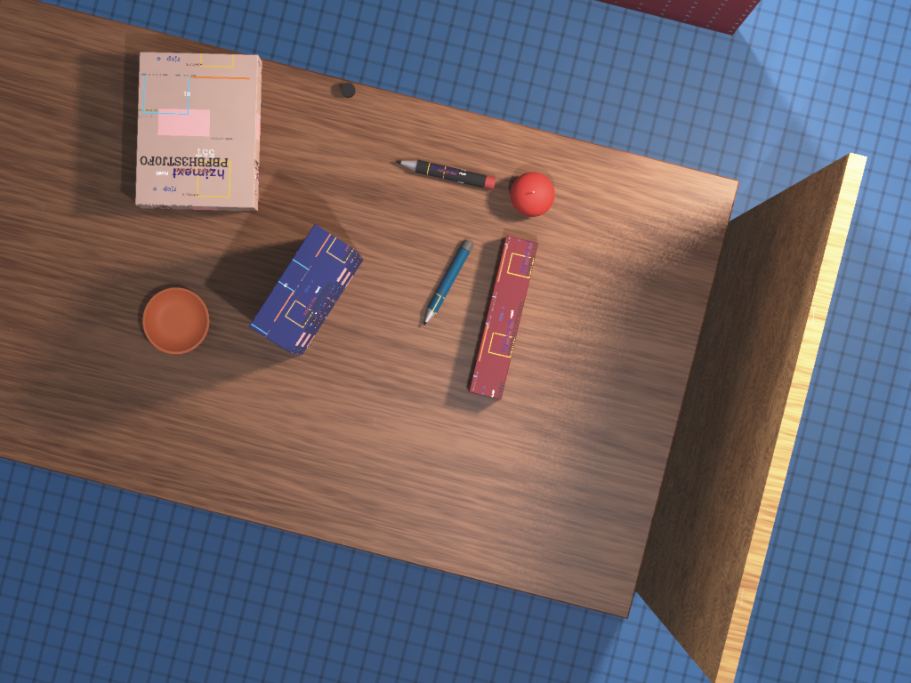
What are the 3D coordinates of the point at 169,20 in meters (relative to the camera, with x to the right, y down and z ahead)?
(-0.494, -0.555, 3.566)

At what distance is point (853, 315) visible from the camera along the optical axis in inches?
140.05

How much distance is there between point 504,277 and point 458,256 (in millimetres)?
72

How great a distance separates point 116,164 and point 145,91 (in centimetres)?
11.8

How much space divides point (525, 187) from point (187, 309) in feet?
1.586

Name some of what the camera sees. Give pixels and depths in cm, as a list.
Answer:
- box (307, 291): 257.9 cm

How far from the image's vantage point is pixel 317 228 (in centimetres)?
258.0

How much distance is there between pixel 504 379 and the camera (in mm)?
2745

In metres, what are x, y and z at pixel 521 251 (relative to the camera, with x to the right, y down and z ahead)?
(0.088, -0.120, 2.747)

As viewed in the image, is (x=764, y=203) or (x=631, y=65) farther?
(x=631, y=65)

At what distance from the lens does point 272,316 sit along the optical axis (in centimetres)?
257.8

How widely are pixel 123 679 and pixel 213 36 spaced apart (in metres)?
1.117

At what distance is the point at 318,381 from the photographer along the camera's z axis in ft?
9.127

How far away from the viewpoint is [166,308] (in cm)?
278.0

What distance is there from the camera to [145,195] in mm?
2728

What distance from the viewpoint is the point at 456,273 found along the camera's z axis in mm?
2772

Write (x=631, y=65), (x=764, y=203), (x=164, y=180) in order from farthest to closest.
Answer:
(x=631, y=65) > (x=764, y=203) > (x=164, y=180)

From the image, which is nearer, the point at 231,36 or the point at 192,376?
the point at 192,376
